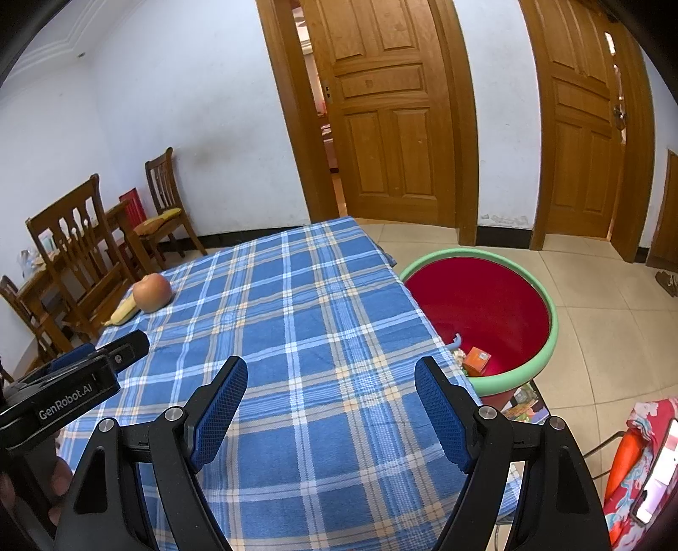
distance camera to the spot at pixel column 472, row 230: 4.2 ft
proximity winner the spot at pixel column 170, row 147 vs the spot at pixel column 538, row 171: the spot at pixel column 538, row 171
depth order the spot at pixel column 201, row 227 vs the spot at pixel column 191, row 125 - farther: the spot at pixel column 201, row 227
